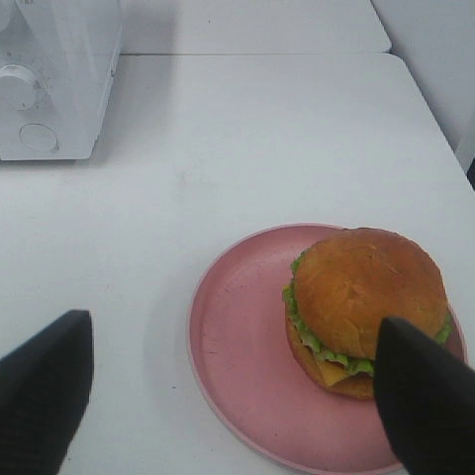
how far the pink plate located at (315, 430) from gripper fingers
25.5cm
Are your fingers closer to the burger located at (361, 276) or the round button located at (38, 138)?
The burger
